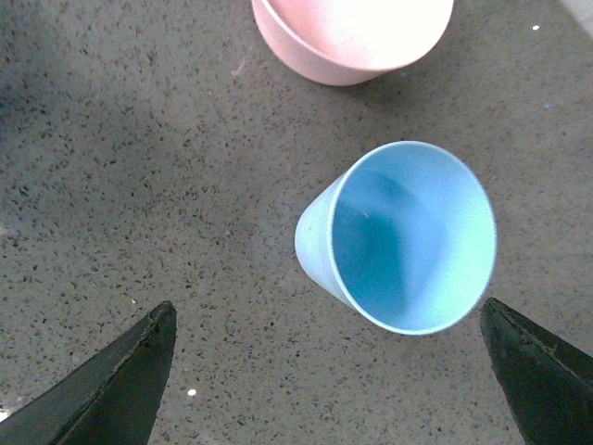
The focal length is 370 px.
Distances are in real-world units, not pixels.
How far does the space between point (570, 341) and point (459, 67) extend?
22.0 cm

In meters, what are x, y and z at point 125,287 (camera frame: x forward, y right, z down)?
(0.187, -0.087, 0.031)

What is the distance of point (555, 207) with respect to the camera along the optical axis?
282 millimetres

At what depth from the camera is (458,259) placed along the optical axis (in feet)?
0.545

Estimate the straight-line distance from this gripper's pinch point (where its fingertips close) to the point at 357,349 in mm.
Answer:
134

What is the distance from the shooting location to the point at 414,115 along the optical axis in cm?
24.9

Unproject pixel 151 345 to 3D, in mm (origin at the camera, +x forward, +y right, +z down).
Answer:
(83, -33, 27)

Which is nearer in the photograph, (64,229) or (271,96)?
(64,229)

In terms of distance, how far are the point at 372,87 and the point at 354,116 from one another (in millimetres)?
25

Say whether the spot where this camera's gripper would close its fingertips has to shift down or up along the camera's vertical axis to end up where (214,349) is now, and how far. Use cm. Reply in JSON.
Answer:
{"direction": "down", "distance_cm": 4.3}

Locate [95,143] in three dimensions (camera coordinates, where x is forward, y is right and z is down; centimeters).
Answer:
(18.9, -10.4, -4.3)

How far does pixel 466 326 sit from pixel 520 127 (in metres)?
0.157

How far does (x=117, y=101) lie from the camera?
194 mm

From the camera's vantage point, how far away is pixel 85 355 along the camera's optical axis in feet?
0.584

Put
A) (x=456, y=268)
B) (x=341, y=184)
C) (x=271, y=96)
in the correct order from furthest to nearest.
1. (x=271, y=96)
2. (x=456, y=268)
3. (x=341, y=184)

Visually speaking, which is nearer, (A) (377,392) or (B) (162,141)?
(B) (162,141)

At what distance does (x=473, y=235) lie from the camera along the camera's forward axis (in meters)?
0.162

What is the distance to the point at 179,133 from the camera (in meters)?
0.202

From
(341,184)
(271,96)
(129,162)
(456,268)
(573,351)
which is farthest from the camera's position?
(271,96)

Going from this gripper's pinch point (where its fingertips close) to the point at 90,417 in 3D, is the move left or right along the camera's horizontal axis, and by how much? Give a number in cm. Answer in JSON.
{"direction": "left", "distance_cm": 4.4}

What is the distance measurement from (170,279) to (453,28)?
0.262m

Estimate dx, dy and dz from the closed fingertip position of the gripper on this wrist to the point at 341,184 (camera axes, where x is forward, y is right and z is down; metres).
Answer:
(0.038, 0.009, -0.038)

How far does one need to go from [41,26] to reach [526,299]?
1.128 ft

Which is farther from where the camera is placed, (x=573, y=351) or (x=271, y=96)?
(x=271, y=96)

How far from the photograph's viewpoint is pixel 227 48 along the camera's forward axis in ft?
0.704

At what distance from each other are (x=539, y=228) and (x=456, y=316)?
0.178 metres

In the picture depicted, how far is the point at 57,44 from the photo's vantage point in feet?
0.616
